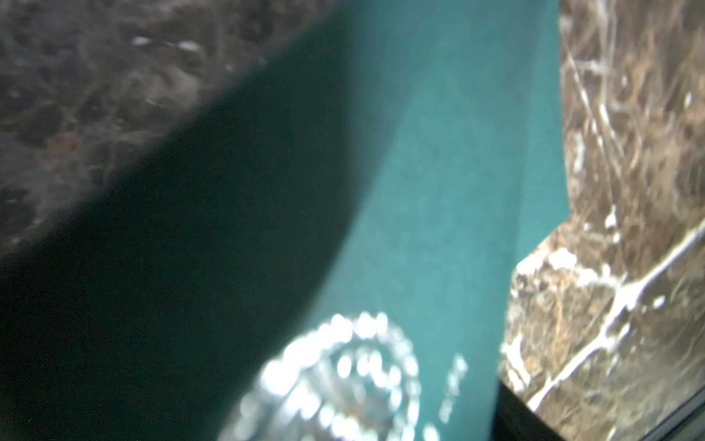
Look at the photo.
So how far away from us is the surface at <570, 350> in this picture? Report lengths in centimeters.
Maybe 13.0 cm.
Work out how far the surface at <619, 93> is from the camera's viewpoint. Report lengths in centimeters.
The depth is 9.9 cm.
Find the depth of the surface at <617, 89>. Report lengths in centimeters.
Its depth is about 9.8 cm.
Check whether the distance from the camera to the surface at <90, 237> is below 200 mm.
yes
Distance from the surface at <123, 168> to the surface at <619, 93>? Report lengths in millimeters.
About 180 mm apart.
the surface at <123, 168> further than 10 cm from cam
no
